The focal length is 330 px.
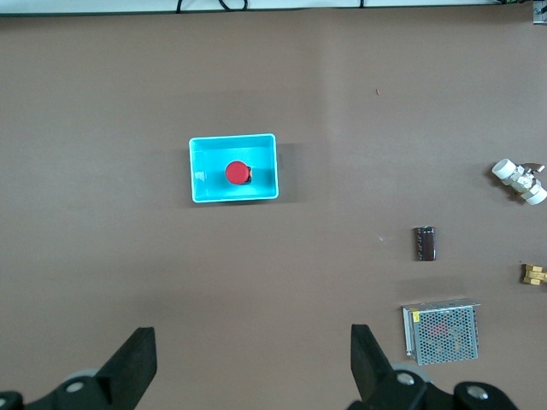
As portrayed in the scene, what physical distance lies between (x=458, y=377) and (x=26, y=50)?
103.0 cm

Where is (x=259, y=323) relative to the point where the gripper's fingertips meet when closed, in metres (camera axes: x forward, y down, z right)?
(0.465, 0.156, -0.022)

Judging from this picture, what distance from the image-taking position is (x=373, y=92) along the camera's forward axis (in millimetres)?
618

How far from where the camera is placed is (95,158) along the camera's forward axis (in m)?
0.623

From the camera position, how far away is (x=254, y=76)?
0.618 metres

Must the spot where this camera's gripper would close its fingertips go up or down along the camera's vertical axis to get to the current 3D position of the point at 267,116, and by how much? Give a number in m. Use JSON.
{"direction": "up", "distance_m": 0.235}

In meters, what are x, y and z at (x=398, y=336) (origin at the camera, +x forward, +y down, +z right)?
(0.629, 0.243, 0.234)

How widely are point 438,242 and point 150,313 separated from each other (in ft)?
1.845

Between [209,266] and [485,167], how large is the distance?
553 millimetres

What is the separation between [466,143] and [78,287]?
0.786 metres

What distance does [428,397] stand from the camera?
0.322 feet

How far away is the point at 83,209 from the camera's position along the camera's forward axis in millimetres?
625

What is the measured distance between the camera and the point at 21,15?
2.025 feet

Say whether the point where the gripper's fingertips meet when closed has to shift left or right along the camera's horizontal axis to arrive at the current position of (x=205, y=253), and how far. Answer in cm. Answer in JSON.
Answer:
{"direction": "left", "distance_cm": 12.3}

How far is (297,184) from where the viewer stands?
62.3 centimetres

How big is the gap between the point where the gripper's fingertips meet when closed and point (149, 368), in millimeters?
50

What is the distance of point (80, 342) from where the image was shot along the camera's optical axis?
24.84 inches

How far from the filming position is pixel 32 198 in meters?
0.625

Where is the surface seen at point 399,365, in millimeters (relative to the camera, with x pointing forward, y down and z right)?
(620, 295, 233)

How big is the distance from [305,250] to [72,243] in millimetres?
444

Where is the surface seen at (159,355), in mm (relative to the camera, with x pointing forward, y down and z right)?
(631, 282, -224)

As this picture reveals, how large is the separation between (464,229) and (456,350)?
225 millimetres
